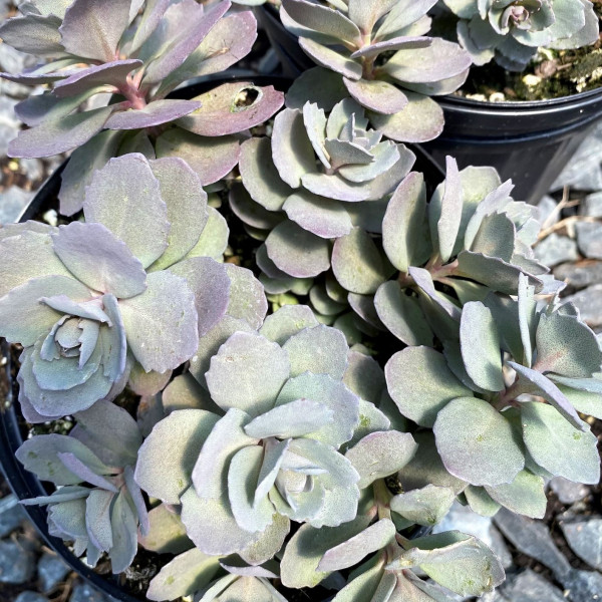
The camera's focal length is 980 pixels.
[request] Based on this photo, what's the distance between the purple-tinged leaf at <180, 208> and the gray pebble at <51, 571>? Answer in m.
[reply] 0.258
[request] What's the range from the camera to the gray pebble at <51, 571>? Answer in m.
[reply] 0.485
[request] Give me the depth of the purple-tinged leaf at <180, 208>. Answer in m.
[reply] 0.303
